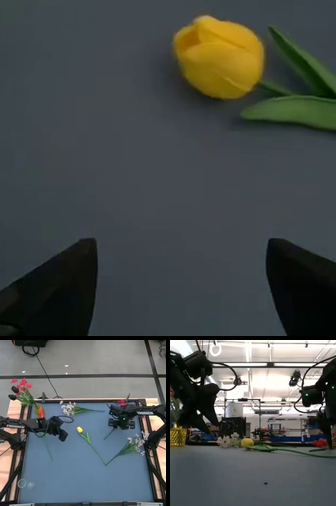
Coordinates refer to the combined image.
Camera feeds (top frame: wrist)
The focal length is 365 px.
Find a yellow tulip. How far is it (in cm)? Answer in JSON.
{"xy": [218, 56], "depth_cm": 16.3}
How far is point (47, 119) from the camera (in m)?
0.160
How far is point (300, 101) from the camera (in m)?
0.202
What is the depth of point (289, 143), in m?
0.208
